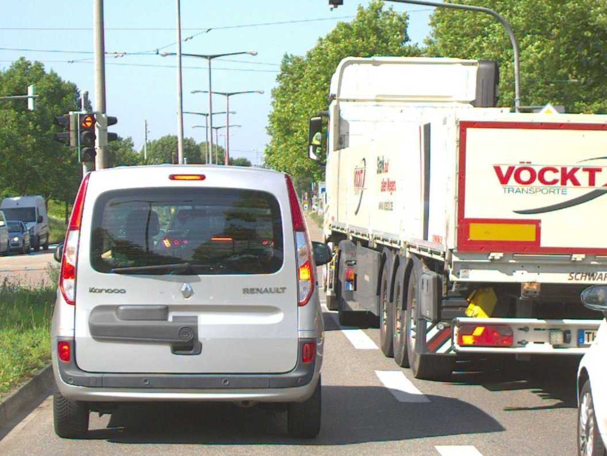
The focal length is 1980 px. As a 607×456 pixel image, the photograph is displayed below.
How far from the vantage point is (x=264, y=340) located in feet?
40.2

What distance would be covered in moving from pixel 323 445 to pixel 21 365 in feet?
11.4

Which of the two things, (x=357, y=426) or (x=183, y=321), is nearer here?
(x=183, y=321)

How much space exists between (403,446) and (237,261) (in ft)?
5.25

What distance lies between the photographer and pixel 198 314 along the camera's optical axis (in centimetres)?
1229

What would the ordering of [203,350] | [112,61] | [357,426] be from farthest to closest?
1. [112,61]
2. [357,426]
3. [203,350]

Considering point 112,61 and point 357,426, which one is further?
point 112,61

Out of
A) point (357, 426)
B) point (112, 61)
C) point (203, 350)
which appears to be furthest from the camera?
point (112, 61)

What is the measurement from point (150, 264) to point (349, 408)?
3137 millimetres

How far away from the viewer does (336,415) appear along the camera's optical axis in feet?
47.8

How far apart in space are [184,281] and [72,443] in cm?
136

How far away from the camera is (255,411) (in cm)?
1251

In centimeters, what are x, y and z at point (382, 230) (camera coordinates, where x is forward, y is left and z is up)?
(2199, -88, -3)

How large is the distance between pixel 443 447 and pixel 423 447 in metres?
0.13

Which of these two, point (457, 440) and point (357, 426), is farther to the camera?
point (357, 426)

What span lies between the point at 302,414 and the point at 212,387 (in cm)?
85

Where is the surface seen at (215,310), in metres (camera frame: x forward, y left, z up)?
(12.28, 0.54, -0.51)

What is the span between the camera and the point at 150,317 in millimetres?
12250

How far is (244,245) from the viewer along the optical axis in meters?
12.3

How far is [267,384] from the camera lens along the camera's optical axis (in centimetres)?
1221

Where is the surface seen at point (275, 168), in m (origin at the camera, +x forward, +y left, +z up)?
(12.79, 0.18, 0.38)

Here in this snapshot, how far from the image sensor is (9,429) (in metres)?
13.0

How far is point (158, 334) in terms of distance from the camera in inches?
483
